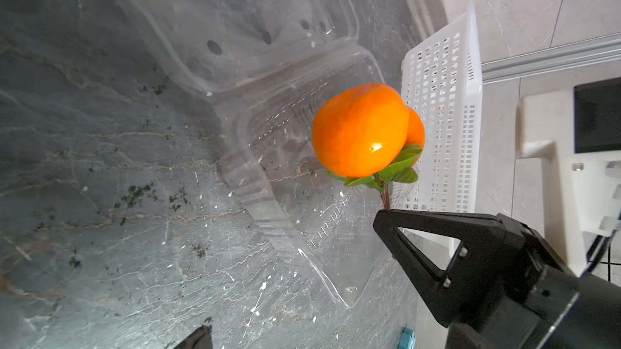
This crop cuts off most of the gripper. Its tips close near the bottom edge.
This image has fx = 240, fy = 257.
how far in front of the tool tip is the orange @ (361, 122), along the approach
~3 inches

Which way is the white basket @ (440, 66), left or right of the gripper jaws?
right

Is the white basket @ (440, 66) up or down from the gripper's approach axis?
up

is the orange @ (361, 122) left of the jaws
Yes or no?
no

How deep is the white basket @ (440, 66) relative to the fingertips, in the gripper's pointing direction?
~13 inches

